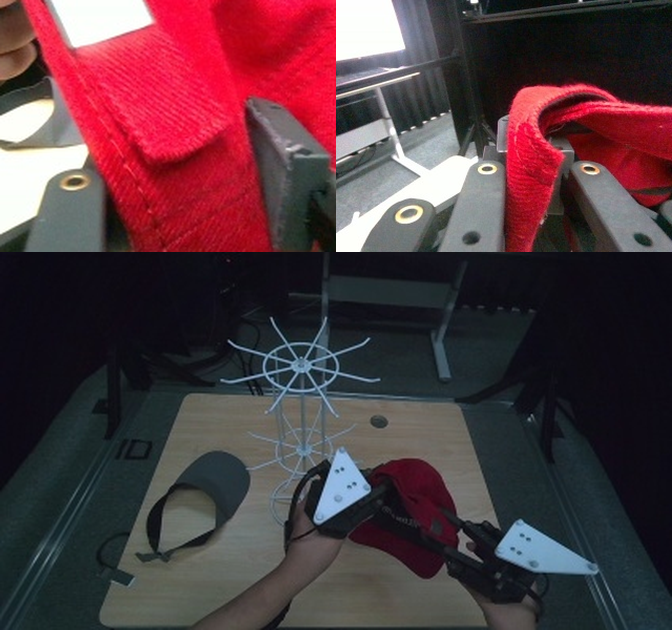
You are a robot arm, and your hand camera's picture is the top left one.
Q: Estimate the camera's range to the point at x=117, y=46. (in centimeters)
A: approx. 9.8 centimeters
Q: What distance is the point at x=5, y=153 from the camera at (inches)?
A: approx. 20.1 inches
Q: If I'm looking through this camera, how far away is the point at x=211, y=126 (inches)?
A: approx. 3.8 inches
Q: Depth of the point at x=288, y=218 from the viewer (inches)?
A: approx. 3.1 inches
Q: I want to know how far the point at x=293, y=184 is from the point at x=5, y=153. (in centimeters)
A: approx. 50.8 centimeters
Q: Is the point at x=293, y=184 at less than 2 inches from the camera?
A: no
